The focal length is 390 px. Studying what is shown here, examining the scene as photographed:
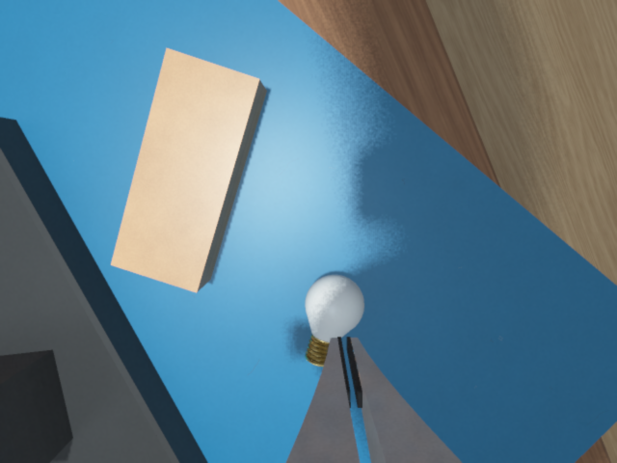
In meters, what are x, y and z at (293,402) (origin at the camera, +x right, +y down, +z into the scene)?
(-0.009, 0.098, 0.225)

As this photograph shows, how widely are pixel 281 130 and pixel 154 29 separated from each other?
0.081 metres

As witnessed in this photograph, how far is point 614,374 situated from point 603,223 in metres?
0.851

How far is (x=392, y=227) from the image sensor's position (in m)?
0.209

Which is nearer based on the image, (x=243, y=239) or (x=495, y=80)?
(x=243, y=239)

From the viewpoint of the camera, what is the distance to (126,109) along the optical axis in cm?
20.4

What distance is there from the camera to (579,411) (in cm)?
22.0

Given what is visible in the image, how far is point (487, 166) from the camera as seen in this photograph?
0.666 feet

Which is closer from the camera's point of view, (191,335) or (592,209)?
(191,335)

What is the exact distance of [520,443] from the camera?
8.82 inches

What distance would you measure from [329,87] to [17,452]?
0.773 feet

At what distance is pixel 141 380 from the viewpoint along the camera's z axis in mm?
208

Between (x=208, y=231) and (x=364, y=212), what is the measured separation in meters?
0.081

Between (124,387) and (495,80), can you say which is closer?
(124,387)

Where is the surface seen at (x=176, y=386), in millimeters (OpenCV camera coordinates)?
(-76, 89, 225)

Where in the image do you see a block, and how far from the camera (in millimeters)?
[188,171], 183 millimeters

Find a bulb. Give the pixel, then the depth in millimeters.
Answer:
[331, 313], 185 millimeters

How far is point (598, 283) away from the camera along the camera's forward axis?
21.0cm

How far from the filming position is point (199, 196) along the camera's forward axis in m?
0.184
